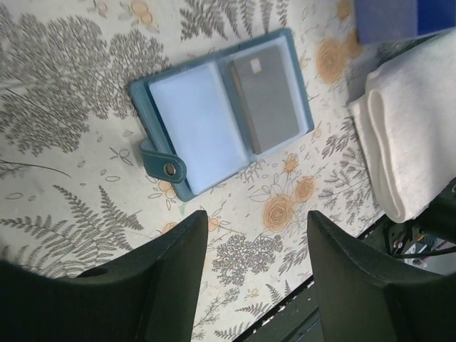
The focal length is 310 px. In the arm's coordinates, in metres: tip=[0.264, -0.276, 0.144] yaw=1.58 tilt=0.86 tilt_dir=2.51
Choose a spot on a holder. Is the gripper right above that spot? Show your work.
Holder: at (223, 114)
Going straight down, the gripper lands at: (190, 178)
Gap right in the image: about 0.044 m
Gap up in the image: about 0.044 m
Image right, in the arm's axes = (cos(yaw), sin(yaw)) = (cos(1.58), sin(1.58)) = (-0.009, 1.000)
Image up, in the arm's axes = (-sin(yaw), cos(yaw)) = (-1.000, -0.009)
Move = gap right * image right + gap up * image up = 0.044 * (-0.009, 1.000) + 0.044 * (-1.000, -0.009) = (-0.044, 0.044) m
Goal = tip + move = (0.264, -0.276) + (-0.044, 0.044) = (0.220, -0.232) m
Distance to move = sqrt((-0.044)^2 + 0.044^2) = 0.062 m
Lined up (within 0.02 m)? 0.062 >= 0.02, so no
